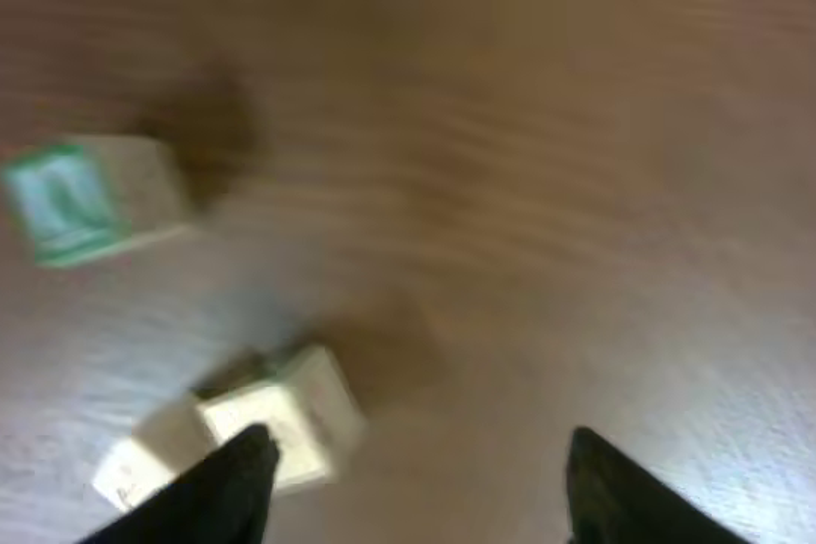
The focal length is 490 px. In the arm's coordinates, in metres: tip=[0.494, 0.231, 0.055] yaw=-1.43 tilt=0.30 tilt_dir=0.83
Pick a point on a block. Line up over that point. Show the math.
Block: pixel (94, 186)
Where the gripper would land: (455, 344)
Offset right in the image ≈ -0.095 m
Offset up in the image ≈ 0.049 m
Image right, in the arm's axes = (cos(yaw), sin(yaw)) = (cos(-1.43), sin(-1.43)) = (0.140, -0.990)
Image up, in the arm's axes = (-sin(yaw), cos(yaw)) = (0.990, 0.140)
Move = offset right × image right + offset up × image up = -0.095 × (0.140, -0.990) + 0.049 × (0.990, 0.140) = (0.035, 0.101) m
Target = tip + move = (0.494, 0.231) + (0.035, 0.101) = (0.529, 0.332) m
Length of the move = √(0.035² + 0.101²) = 0.107 m
Lined up already (within 0.02 m)? 0.107 ≥ 0.02, so no
